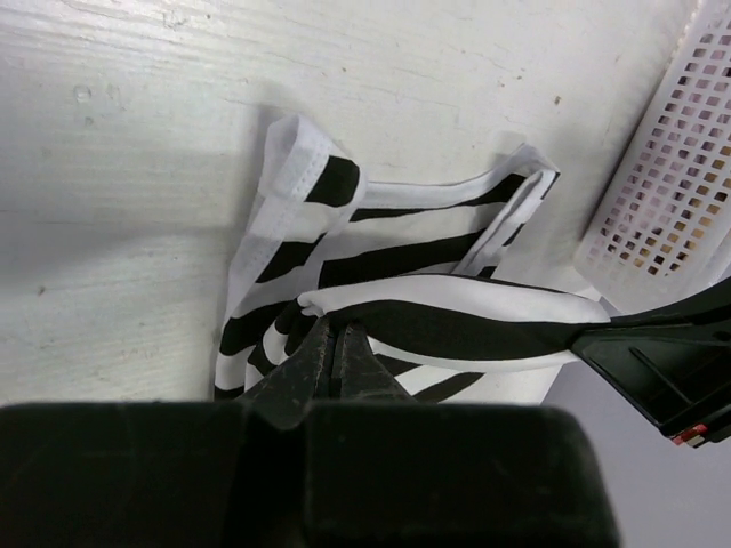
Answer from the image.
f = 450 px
For point (567, 131) and point (183, 472), how much farther from the camera is the first? I'd say 11.2 inches.
From where this photo was taken, how far away is point (214, 388)? Its depth is about 8.1 inches.
depth of point (532, 137) relative to point (34, 388), how much more Approximately 5.5 inches.
Of point (248, 195) and point (652, 53), which is a longer way from the camera? Point (652, 53) is further.
I need the actual distance from point (183, 472) to point (532, 137), not the on-screen one. Close to 12.1 inches.
